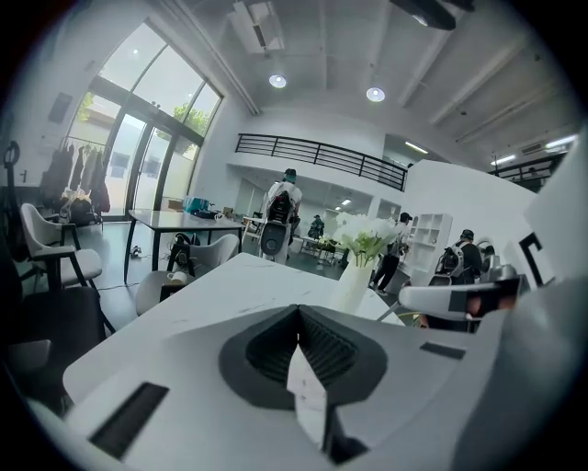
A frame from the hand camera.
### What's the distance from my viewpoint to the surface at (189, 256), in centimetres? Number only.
79.8

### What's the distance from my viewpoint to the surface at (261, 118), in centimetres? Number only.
433.1

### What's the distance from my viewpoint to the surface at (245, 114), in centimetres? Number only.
425.2

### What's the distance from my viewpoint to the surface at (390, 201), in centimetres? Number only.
369.7

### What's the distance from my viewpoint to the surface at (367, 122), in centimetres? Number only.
366.5

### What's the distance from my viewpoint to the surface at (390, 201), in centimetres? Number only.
366.8

